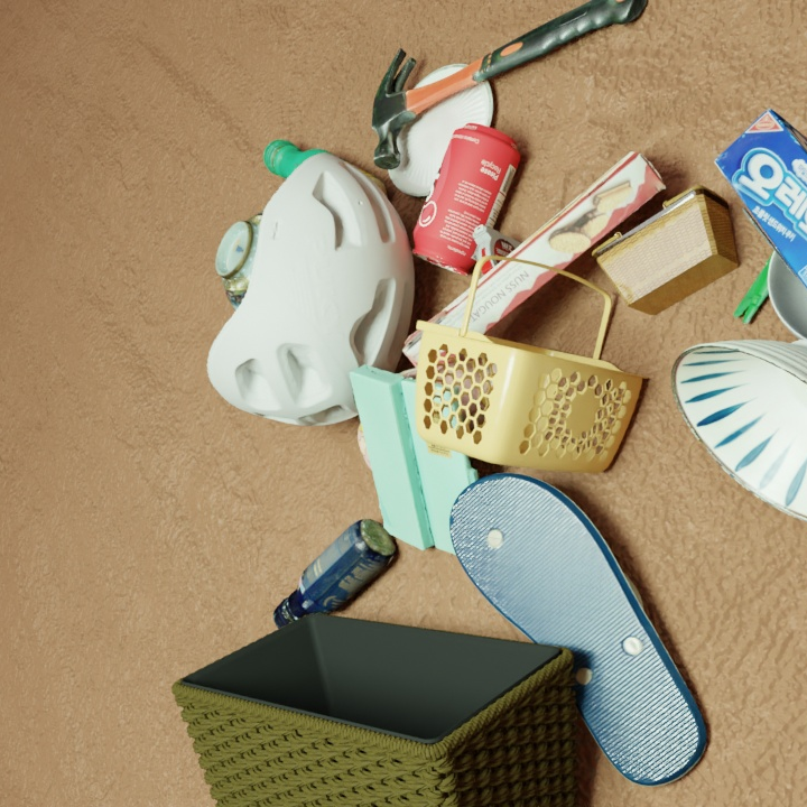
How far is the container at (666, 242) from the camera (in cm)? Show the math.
Edge pixels: (610, 281), (729, 211)
Actual span across the line of sight ~ 11.9 cm
Apparent span = sqrt((729 - 610)**2 + (281 - 211)**2) = 138 px
Focal length ~ 1030 px
Distance from the camera = focal length * actual span / apparent span = 1030 * 11.9 / 138 = 88.8 cm
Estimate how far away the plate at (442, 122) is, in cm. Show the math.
Edge pixels: (487, 82), (395, 187)
Actual span across the line of sight ~ 15.7 cm
Apparent span = sqrt((487 - 395)**2 + (187 - 82)**2) = 140 px
Distance from the camera = focal length * actual span / apparent span = 1030 * 15.7 / 140 = 115.5 cm
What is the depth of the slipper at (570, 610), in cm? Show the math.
Edge pixels: (477, 479), (693, 768)
Actual span across the line of sight ~ 30.3 cm
Apparent span = sqrt((693 - 477)**2 + (768 - 479)**2) = 361 px
Distance from the camera = focal length * actual span / apparent span = 1030 * 30.3 / 361 = 86.5 cm
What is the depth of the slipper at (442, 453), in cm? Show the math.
Edge pixels: (411, 369), (448, 457)
Actual span across the line of sight ~ 9.5 cm
Apparent span = sqrt((448 - 411)**2 + (457 - 369)**2) = 95 px
Distance from the camera = focal length * actual span / apparent span = 1030 * 9.5 / 95 = 103.0 cm
